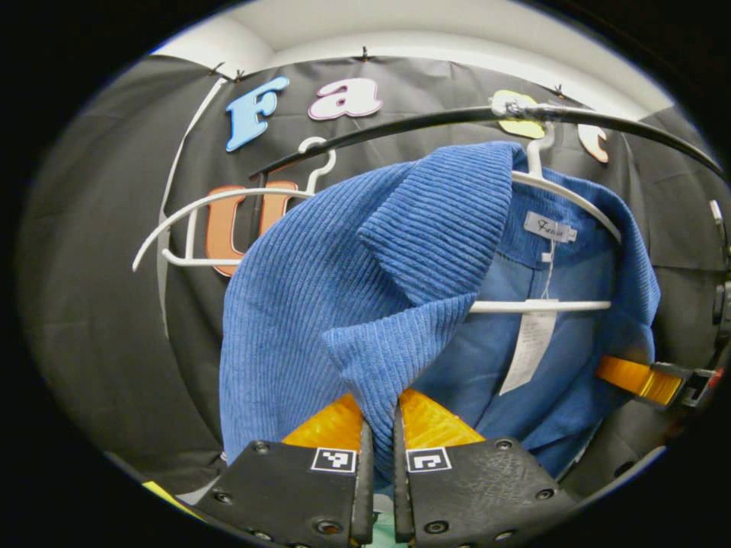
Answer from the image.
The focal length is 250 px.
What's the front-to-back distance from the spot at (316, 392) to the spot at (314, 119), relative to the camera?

About 400 mm.

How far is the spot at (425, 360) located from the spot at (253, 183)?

About 661 mm.

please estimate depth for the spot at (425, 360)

About 96 mm.

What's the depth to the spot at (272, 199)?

About 557 mm.

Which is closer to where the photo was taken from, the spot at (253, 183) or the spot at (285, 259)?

The spot at (285, 259).

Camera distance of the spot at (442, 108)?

About 479 mm.

